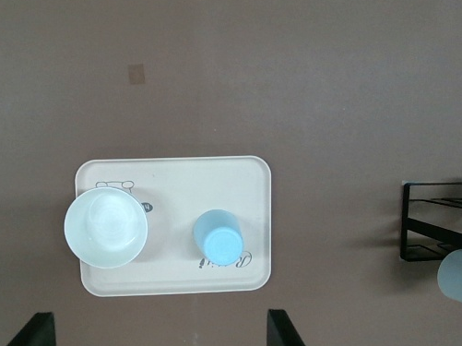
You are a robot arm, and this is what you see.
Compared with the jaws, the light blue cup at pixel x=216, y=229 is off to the right.
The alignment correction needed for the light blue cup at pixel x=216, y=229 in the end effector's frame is 5.2 cm right and 3.1 cm down.
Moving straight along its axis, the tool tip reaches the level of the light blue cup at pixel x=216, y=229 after 32.4 cm.
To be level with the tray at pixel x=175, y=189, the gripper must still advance 40.7 cm.
